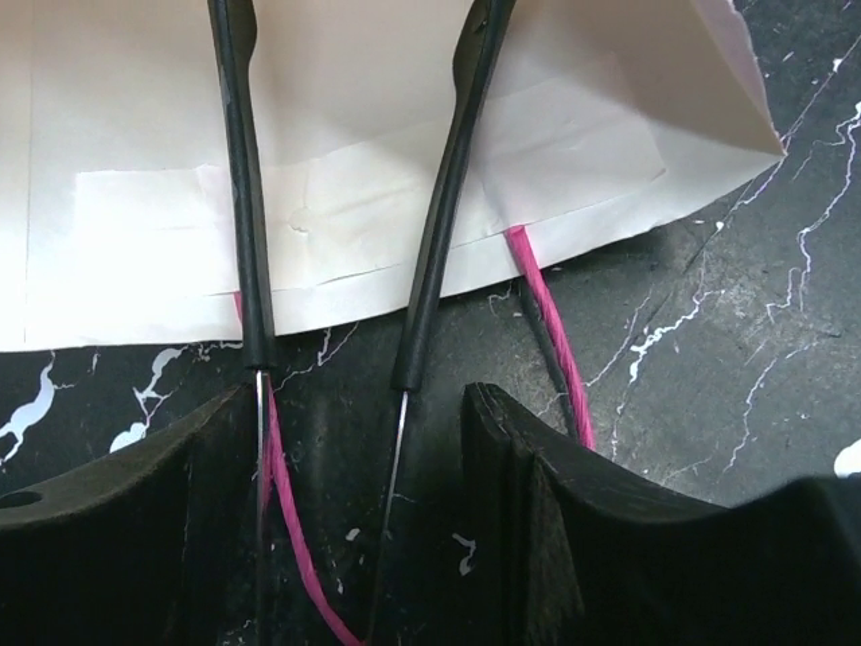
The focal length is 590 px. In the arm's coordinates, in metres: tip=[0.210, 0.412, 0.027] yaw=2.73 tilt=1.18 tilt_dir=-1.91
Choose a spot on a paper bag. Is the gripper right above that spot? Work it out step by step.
Paper bag: pixel (28, 209)
Going straight down, the gripper lands at: (367, 402)
Gap right in the picture ≈ -0.106 m
Gap up in the picture ≈ 0.063 m
Picture right, in the arm's axes = (cos(yaw), sin(yaw)) = (cos(2.73), sin(2.73)) = (-0.916, 0.400)
Picture up, in the arm's axes = (-sin(yaw), cos(yaw)) = (-0.400, -0.916)
Move = gap right * picture right + gap up * picture up = -0.106 * (-0.916, 0.400) + 0.063 * (-0.400, -0.916) = (0.072, -0.100) m
New position = tip + move = (0.210, 0.412) + (0.072, -0.100) = (0.282, 0.312) m
Length of the move = sqrt(0.072^2 + (-0.100)^2) = 0.123 m
Lined up (within 0.02 m)? 0.123 >= 0.02, so no
